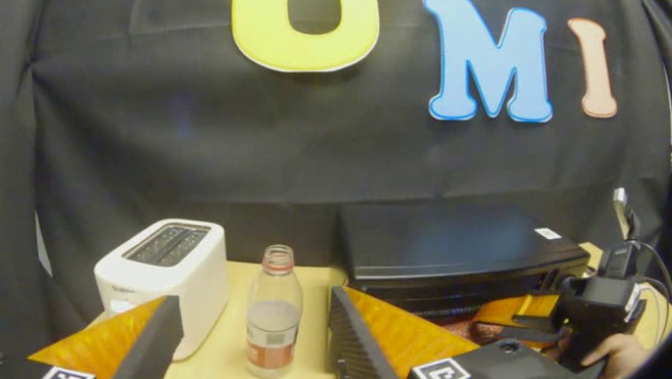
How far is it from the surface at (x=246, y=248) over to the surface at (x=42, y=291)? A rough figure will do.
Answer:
20 inches
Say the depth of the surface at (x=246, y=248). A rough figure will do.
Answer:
27 inches
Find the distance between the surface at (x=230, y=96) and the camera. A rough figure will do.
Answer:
23 inches
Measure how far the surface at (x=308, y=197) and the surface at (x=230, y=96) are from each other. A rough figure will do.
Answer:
11 inches
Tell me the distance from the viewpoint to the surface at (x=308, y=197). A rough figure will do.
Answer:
26 inches
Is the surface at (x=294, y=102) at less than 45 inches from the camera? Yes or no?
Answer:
yes
